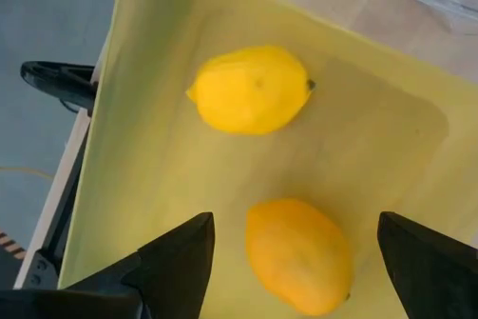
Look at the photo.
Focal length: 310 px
In reality, the yellow lemon at (297,246) is 7 centimeters wide.
The yellow lemon at (297,246) sits 17 centimeters from the camera.
From the yellow lemon at (297,246) to the yellow basket at (408,143) it is 9 centimeters.
